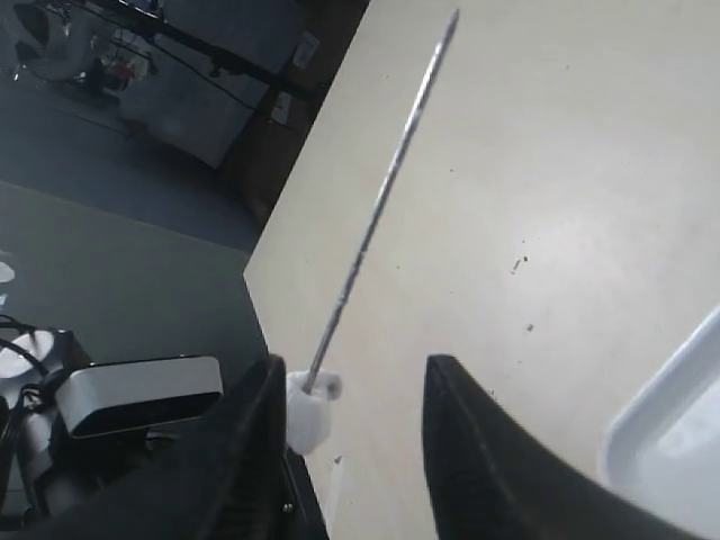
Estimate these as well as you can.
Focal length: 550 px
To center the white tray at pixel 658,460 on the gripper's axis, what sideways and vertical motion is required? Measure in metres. 0.151 m right / 0.124 m down.
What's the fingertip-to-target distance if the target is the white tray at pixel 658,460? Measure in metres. ~0.229 m.
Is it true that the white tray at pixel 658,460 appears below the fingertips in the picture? Yes.
